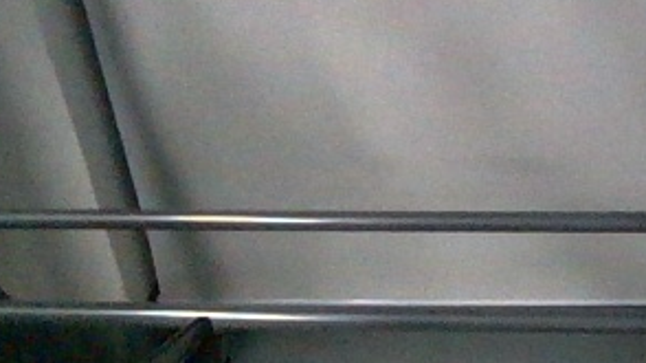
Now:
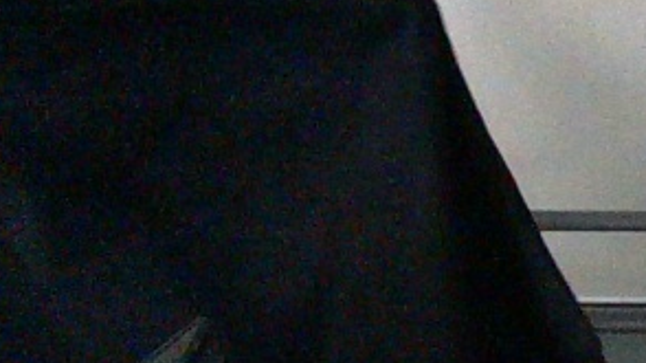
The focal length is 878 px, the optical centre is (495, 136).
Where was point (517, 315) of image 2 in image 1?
moved
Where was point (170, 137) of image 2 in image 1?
moved
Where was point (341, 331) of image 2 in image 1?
moved
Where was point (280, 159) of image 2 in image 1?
moved
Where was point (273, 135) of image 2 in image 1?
moved
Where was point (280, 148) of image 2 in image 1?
moved
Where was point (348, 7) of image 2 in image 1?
moved
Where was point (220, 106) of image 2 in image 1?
moved
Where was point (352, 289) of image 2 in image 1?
moved
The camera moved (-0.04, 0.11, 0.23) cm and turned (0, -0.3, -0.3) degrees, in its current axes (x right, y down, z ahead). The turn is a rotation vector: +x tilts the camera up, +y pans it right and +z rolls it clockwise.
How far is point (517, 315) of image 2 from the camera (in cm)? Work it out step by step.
Same point in image 1: it moved, so can't triangulate
Estimated depth ≈ 25.8 cm
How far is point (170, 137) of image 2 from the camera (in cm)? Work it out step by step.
Same point in image 1: it moved, so can't triangulate
Estimated depth ≈ 24.3 cm
